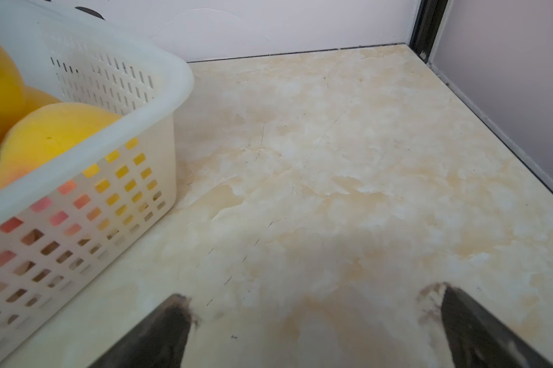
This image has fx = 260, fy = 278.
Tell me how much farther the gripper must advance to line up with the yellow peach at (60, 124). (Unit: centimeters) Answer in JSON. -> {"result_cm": 8.3}
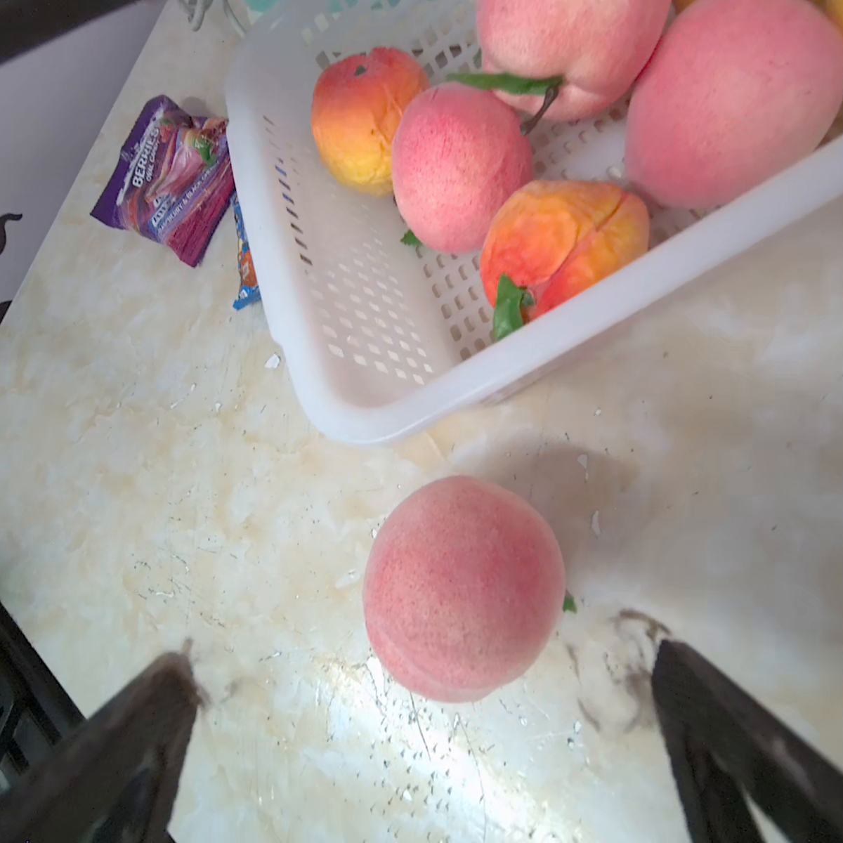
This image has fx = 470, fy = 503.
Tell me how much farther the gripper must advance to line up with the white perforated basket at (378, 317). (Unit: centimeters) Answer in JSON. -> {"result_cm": 18.0}
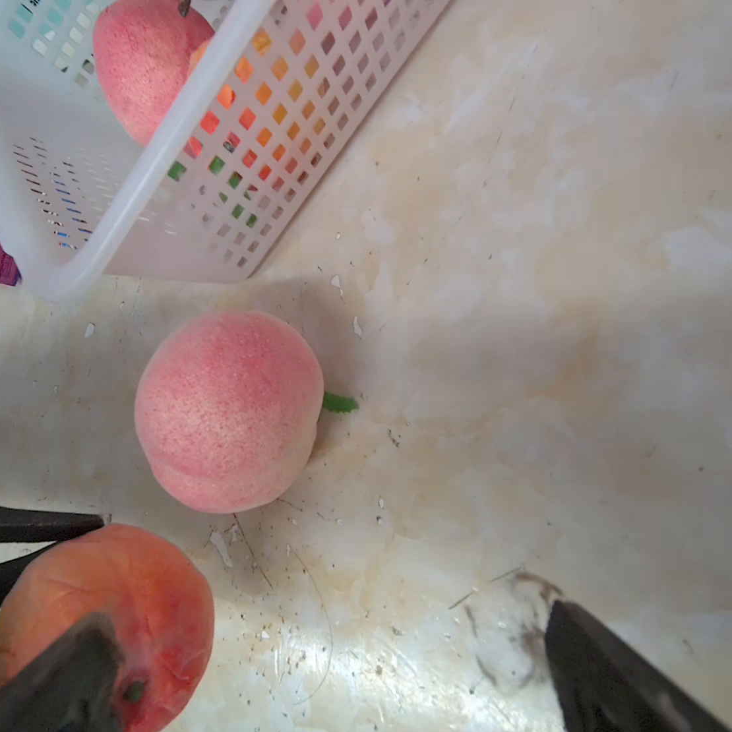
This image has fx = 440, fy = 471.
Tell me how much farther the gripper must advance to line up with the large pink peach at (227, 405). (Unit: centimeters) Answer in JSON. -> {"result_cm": 7.8}
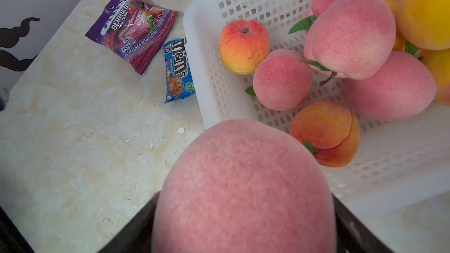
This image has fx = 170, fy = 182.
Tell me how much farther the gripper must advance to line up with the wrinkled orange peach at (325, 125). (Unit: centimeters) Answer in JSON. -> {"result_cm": 8.9}
